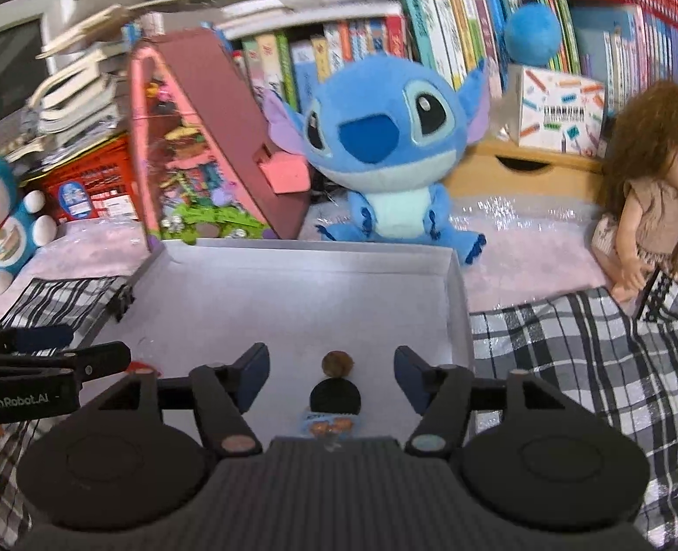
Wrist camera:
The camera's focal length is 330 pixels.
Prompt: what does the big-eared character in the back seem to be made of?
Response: it looks like soft plush fabric.

Prompt: From where this photo was taken, how far away is the spot at pixel <195, 213>? Answer in cm. Answer in a sentence.
Response: From where the picture was taken, the spot at pixel <195, 213> is about 32.2 centimetres away.

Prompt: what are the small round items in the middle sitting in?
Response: a shallow pale grey tray

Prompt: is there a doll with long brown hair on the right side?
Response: yes, there's one at the right edge.

